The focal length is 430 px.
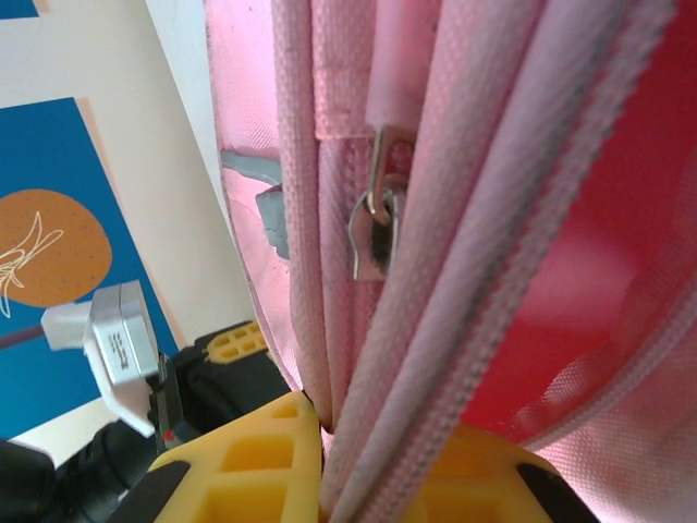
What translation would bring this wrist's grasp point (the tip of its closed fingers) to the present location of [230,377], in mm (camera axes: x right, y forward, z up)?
(-68, 150, -33)

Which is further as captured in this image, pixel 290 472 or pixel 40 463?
pixel 40 463

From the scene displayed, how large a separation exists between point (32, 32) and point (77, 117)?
0.12m

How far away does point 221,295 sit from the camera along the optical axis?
70.4 centimetres

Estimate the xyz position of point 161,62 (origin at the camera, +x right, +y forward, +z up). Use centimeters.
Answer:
(-28.1, 64.5, 30.2)

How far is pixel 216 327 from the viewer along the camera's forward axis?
0.70 metres

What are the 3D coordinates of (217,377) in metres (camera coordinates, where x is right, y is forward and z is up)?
(-0.073, 0.242, -0.066)

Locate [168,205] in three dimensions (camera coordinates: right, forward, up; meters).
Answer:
(-0.275, 0.659, 0.087)

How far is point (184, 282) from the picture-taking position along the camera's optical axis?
67.5 cm

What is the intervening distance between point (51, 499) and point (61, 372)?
1.444 feet

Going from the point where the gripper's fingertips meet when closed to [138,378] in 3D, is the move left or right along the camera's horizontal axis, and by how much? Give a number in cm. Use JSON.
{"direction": "left", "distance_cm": 11.4}

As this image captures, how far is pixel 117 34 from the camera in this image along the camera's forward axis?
61.6cm

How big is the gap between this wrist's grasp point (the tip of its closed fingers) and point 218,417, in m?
0.17

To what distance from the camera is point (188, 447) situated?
0.07 metres

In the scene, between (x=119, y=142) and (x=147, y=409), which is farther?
(x=119, y=142)

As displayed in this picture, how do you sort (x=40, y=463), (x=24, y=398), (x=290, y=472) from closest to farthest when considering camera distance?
(x=290, y=472), (x=40, y=463), (x=24, y=398)

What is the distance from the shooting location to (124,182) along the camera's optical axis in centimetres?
62.9

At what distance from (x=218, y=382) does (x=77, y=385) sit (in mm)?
492

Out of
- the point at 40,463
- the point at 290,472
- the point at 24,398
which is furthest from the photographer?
the point at 24,398

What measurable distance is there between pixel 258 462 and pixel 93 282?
644 mm

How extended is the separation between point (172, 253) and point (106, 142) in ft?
0.61

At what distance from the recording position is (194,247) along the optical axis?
2.230 ft

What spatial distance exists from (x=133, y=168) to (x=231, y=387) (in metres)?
0.51

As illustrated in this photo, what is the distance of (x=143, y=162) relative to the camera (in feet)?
2.10

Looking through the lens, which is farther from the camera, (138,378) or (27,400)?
(27,400)

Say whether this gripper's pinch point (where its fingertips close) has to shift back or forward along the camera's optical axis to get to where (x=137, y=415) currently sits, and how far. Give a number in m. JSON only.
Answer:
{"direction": "forward", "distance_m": 0.140}

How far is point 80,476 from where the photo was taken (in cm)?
24.0
